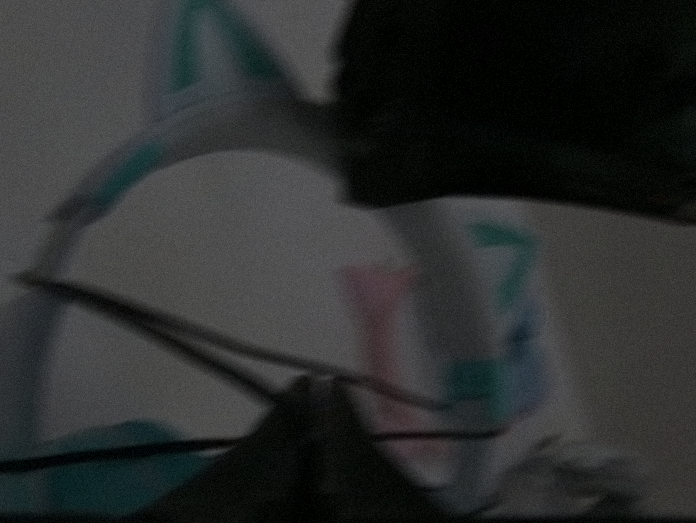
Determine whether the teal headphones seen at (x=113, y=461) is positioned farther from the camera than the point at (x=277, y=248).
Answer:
No
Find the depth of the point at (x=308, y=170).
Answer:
23.6 in
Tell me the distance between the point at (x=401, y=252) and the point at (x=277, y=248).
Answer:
6.1 in
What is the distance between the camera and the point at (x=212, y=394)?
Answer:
18.6 in
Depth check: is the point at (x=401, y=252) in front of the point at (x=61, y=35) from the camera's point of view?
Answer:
No
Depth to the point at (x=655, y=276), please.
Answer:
31.1 in
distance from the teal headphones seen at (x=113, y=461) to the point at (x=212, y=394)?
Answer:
11.8 in
